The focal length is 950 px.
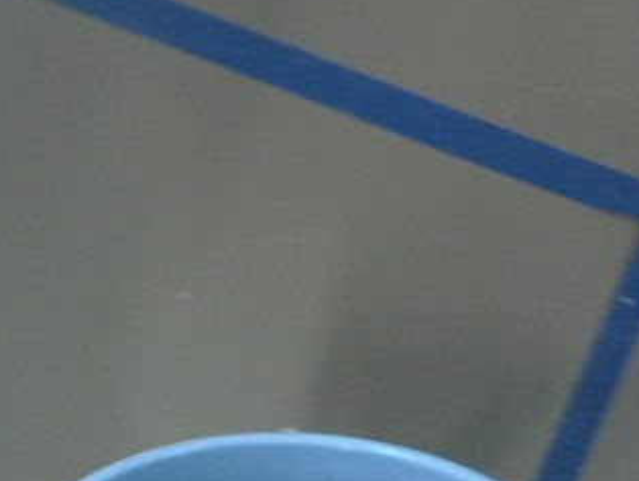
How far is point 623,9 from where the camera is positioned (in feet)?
0.77

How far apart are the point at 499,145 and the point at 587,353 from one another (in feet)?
0.18

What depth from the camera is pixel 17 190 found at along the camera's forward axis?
0.714 feet

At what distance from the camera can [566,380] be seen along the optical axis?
0.776 ft

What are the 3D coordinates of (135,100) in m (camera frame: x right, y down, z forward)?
(-0.043, -0.032, 0.221)

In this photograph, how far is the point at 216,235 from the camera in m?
0.22

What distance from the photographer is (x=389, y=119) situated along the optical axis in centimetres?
22.8

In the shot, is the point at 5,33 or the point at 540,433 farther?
the point at 540,433

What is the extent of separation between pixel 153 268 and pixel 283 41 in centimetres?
6.0

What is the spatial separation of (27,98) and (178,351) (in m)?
0.07

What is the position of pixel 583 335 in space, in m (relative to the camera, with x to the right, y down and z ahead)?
(0.063, 0.023, 0.237)

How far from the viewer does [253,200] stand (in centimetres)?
22.5

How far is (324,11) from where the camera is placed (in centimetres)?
22.5

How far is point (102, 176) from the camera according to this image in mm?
220

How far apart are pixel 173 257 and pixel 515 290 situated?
82 mm

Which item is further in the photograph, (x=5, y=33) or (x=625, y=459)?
(x=625, y=459)

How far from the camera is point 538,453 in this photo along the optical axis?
237 mm

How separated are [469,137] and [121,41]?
0.276 ft

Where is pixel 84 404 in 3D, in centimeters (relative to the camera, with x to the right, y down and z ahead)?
(-5.7, 3.9, 22.2)

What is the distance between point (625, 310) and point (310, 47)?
0.10 m

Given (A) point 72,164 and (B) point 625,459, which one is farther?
(B) point 625,459
